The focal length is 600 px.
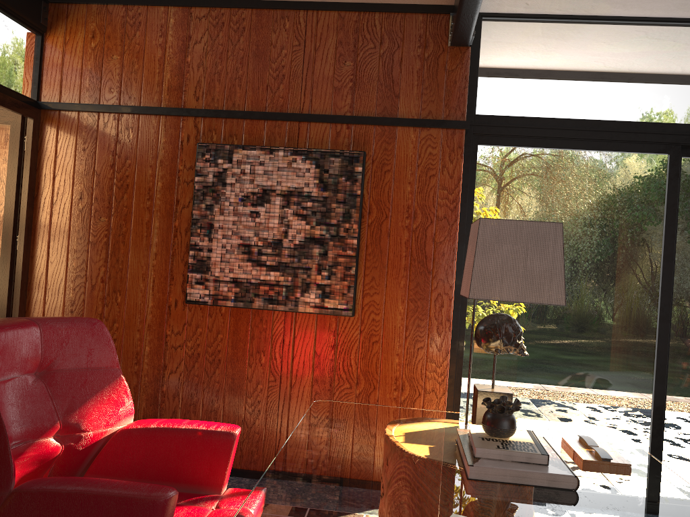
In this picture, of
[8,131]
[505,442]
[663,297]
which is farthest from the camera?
[8,131]

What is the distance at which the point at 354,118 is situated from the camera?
3.17 metres

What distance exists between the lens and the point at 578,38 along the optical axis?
3.16m

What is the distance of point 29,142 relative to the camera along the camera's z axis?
331 cm

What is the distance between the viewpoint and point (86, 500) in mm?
1273

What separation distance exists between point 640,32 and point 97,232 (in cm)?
311

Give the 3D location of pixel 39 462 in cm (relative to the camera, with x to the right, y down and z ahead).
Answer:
(-87, 58, 170)

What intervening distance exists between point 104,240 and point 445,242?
187 centimetres

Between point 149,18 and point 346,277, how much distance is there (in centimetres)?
181

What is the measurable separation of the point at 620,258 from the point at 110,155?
281 centimetres

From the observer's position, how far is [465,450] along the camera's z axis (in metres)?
1.70

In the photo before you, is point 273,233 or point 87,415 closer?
point 87,415

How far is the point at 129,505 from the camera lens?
1267 millimetres

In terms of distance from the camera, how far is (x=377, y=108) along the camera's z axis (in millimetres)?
3180

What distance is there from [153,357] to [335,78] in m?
1.81

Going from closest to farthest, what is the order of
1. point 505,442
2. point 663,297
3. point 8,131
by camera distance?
point 505,442 → point 663,297 → point 8,131

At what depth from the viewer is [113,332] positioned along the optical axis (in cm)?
330

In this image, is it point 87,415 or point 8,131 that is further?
point 8,131

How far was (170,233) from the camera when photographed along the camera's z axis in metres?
3.28

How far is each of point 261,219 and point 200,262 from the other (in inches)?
16.0

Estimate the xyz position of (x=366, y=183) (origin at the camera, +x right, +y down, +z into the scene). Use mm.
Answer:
(116, -400, 3178)

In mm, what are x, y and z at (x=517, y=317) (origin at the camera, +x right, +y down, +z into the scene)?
(913, 313, 3167)
